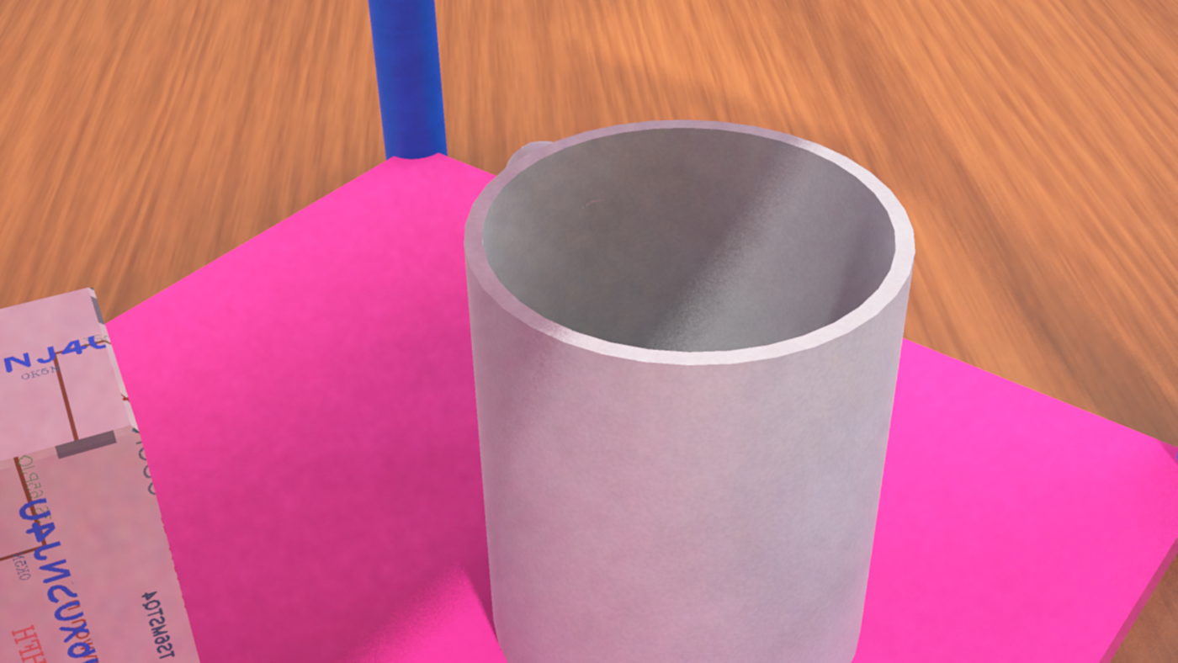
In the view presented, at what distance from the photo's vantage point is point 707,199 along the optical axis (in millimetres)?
272

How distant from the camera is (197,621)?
0.287 metres

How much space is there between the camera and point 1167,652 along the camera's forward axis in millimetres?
290

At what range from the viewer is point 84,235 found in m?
0.420

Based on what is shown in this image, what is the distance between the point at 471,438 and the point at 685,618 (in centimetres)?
10.3

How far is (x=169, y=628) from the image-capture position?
0.719 feet

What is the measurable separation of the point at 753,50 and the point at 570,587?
30.8cm

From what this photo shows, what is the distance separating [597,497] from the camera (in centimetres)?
22.7

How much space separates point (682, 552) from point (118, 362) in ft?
0.600

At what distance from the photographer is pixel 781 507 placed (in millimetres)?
228

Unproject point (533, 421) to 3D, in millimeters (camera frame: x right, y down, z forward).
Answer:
(-9, 14, 227)

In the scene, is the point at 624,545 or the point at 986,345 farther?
the point at 986,345

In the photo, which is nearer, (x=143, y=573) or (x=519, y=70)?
(x=143, y=573)

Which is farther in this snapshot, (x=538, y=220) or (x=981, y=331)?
(x=981, y=331)

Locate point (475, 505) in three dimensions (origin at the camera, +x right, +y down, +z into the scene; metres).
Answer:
(-0.024, 0.038, 0.313)

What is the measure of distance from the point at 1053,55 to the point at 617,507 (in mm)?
342

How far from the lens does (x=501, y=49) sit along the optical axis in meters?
0.514

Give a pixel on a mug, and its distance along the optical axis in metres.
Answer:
(683, 447), 0.217 metres
